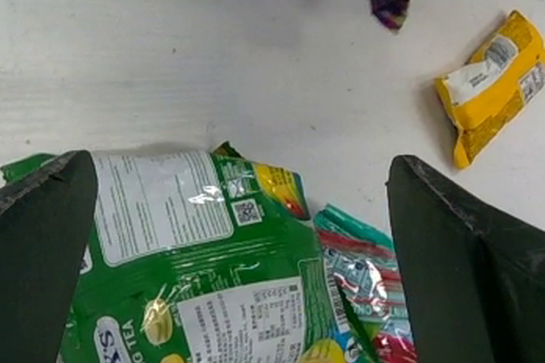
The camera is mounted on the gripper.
Prompt: Fingertips: closer than 20 cm to the green pouch at <207, 288>?
1) No 2) Yes
Response: 2

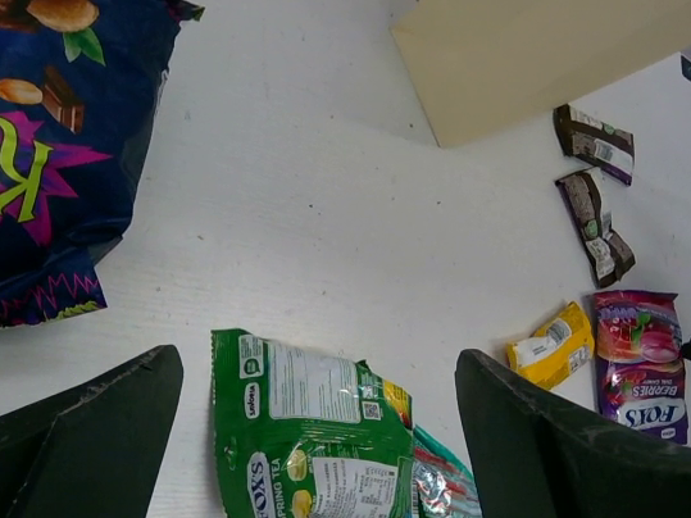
Prompt: Fingertips: closer than 50 cm to the paper bag at <495, 57>?
1) No 2) Yes
Response: 2

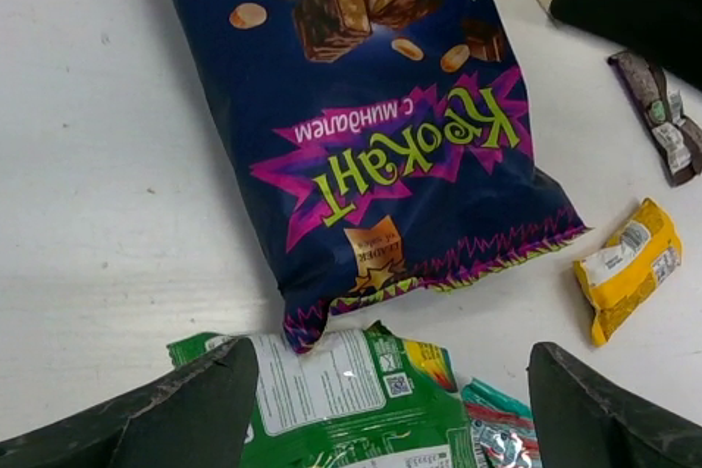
Prompt: Fingertips: closer than 20 cm to the green pouch at <360, 458>?
1) No 2) Yes
Response: 2

